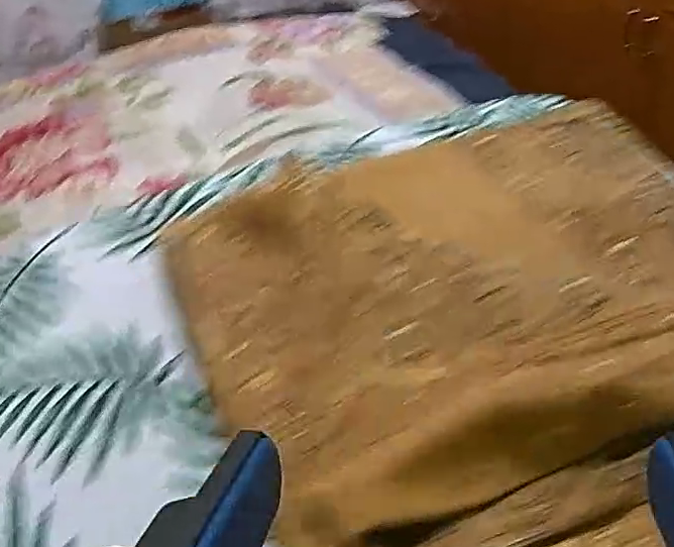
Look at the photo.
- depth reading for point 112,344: 0.265 m
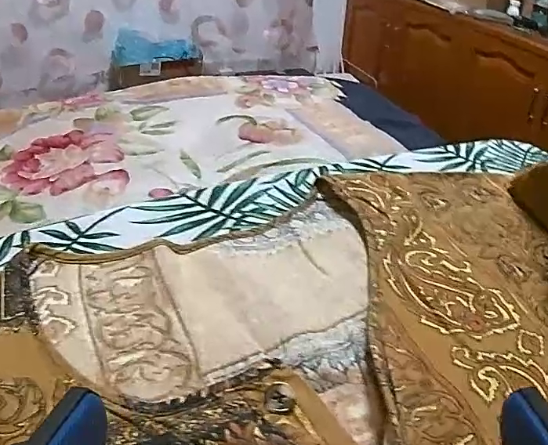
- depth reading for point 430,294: 0.233 m
